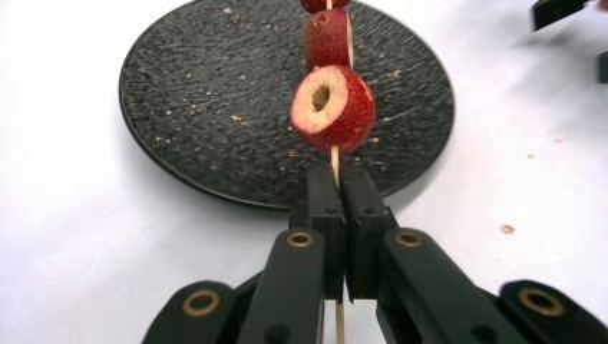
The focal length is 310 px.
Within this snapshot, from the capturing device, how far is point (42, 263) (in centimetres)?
14.2

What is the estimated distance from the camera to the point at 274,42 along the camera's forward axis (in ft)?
0.77

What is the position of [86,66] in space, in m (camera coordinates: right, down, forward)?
(-0.153, -0.074, 0.217)

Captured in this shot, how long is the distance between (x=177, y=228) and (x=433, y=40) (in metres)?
0.26

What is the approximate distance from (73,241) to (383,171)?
0.517 ft

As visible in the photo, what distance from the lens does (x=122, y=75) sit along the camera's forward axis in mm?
180

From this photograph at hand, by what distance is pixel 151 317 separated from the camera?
134mm

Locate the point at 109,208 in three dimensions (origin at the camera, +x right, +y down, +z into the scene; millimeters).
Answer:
(-100, 19, 160)

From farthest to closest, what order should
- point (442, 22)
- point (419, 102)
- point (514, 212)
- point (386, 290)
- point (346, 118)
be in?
point (442, 22)
point (419, 102)
point (514, 212)
point (346, 118)
point (386, 290)

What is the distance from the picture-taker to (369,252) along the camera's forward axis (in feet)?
0.24

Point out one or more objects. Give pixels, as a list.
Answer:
- thin wooden skewer (334, 164)

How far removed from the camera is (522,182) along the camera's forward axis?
19.5 cm

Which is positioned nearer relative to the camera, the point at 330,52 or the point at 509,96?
the point at 330,52

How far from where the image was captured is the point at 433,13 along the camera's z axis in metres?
0.30

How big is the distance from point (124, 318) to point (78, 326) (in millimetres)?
18

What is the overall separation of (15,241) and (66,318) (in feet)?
0.16

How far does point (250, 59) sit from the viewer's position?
0.22m

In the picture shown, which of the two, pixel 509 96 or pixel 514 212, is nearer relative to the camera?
pixel 514 212
